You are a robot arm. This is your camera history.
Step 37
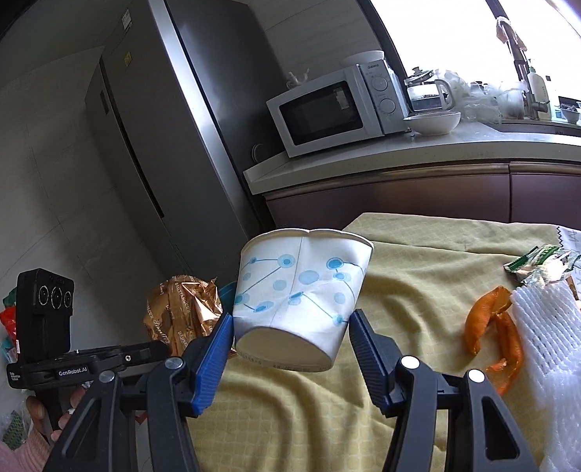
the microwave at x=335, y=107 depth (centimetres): 68.6
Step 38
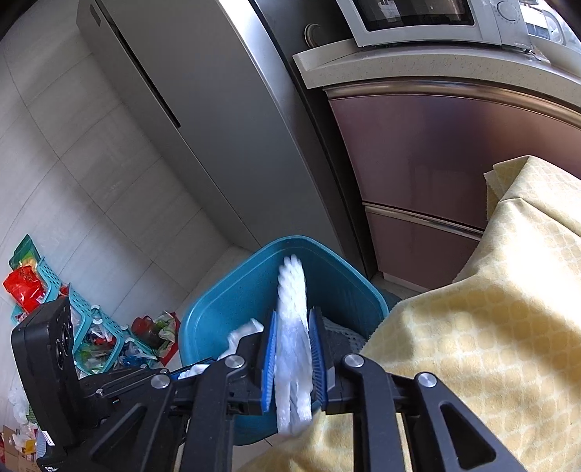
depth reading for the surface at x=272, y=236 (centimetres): 96.2
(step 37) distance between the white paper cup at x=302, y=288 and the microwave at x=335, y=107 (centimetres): 73.1
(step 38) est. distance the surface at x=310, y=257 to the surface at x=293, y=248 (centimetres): 2.5
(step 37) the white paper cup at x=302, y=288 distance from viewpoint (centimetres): 11.9
